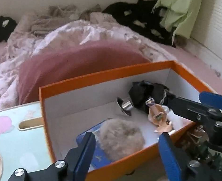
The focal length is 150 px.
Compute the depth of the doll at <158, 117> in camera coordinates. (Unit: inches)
8.3 in
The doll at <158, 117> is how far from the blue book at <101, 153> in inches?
4.4 in
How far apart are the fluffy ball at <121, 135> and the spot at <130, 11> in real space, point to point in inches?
49.8 in
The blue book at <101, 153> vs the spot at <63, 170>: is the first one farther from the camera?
yep
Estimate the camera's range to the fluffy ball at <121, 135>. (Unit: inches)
5.8 in
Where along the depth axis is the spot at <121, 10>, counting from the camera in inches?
44.3 in
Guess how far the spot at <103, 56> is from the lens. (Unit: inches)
11.6 in
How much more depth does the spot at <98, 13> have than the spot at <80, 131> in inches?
31.2 in
